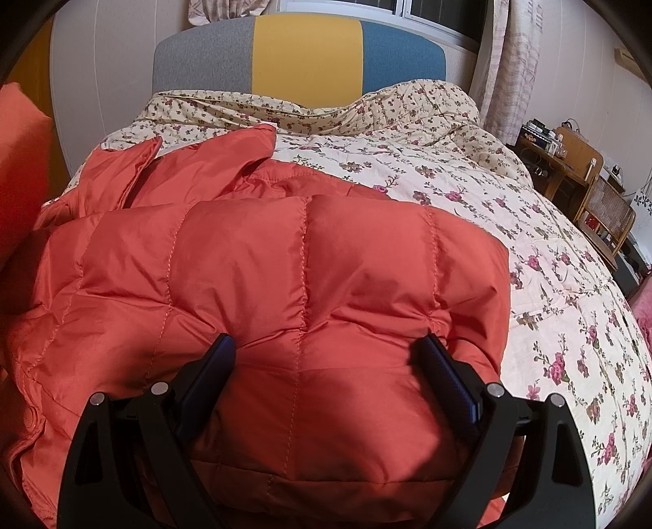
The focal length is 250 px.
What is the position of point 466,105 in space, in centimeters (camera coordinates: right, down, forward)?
(55.3, -65.8, 70.1)

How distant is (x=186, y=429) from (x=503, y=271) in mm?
159

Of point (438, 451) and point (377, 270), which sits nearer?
point (438, 451)

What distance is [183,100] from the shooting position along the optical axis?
597 millimetres

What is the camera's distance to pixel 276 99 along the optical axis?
0.640 metres

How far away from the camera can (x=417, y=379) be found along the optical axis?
0.320 feet

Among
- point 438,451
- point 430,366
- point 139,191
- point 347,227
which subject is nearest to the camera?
point 438,451

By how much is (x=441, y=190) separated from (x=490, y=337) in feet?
0.730

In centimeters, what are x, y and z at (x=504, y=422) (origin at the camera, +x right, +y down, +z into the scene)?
(5.2, 4.3, 4.9)

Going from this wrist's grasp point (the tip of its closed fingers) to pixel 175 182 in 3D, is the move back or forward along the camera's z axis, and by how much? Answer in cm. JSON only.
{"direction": "forward", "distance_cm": 2.7}

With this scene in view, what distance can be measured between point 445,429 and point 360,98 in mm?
927

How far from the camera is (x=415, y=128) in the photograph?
773 millimetres

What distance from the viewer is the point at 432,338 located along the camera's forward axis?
0.100 m

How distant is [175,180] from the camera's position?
0.157 metres

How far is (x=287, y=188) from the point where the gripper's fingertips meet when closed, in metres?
0.115

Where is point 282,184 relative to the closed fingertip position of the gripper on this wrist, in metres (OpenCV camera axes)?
(-0.034, -0.105, 0.053)

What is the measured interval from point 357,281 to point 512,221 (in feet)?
0.877

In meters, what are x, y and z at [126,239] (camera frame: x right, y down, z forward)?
(-0.111, -0.019, 0.107)

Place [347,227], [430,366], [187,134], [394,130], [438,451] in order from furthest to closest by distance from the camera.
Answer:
[394,130]
[187,134]
[347,227]
[430,366]
[438,451]

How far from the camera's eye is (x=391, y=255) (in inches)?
4.43

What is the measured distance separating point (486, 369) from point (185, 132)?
93.2cm

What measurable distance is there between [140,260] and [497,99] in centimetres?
147.9

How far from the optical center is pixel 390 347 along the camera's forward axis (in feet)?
0.356

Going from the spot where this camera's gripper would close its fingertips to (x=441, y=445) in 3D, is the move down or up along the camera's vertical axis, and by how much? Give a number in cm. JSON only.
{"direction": "down", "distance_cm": 2.9}

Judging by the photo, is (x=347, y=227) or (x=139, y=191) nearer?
(x=347, y=227)

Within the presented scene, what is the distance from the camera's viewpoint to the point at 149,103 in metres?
0.574

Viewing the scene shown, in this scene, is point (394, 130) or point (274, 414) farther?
point (394, 130)
